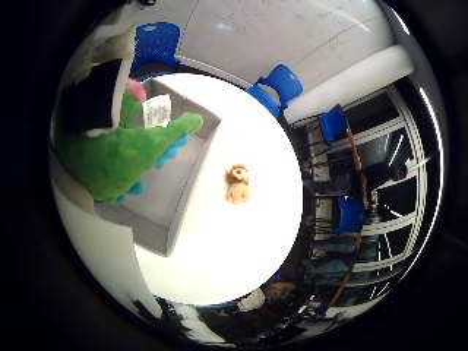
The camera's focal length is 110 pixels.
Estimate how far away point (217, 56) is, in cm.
126.5
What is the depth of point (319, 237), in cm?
164.8
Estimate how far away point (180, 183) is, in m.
0.29
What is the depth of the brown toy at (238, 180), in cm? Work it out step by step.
Physical size ~ 13.8 cm
Endpoints: (238, 164), (238, 204)
Size in pixels = 204 - 164 = 40 px
Distance from the camera = focal length * physical size / size in pixels = 110 * 13.8 / 40 = 38.0 cm
